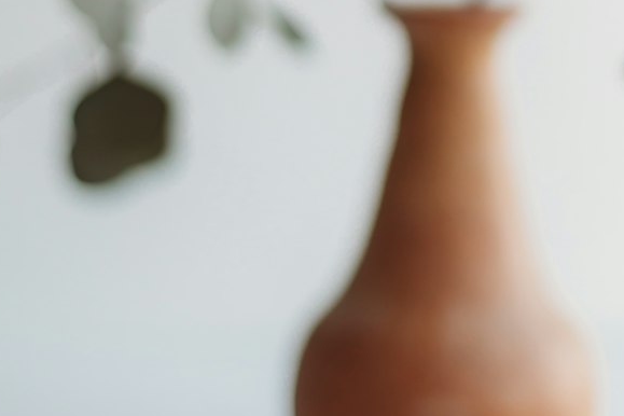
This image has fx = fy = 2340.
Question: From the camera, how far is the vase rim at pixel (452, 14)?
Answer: It's 100.5 cm away.

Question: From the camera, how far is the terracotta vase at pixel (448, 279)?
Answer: It's 100.3 cm away.

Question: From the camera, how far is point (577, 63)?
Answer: It's 133.9 cm away.

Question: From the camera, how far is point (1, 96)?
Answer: It's 134.8 cm away.

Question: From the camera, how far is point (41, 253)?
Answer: It's 138.1 cm away.

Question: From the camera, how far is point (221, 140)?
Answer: It's 135.4 cm away.

